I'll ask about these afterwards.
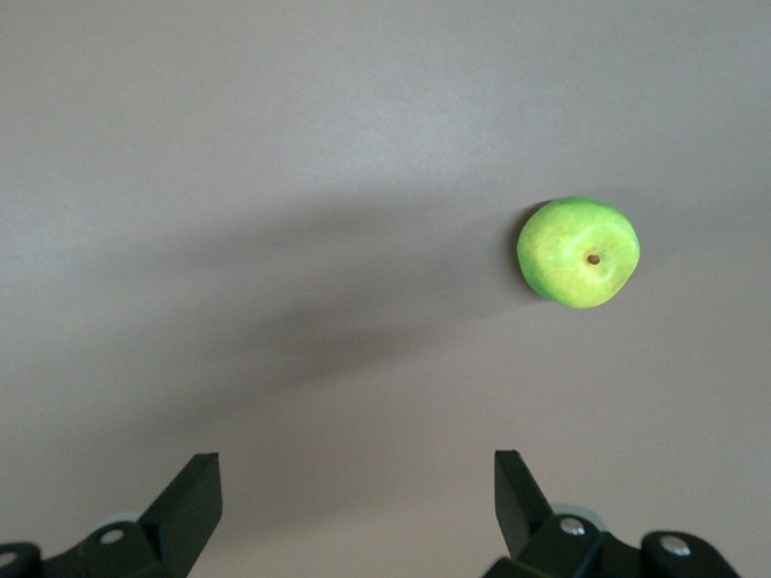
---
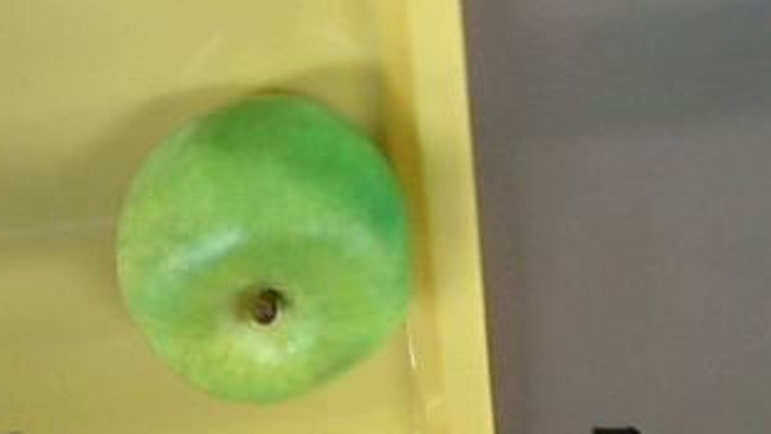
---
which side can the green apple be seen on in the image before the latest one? Right
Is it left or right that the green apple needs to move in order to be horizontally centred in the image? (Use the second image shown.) Right
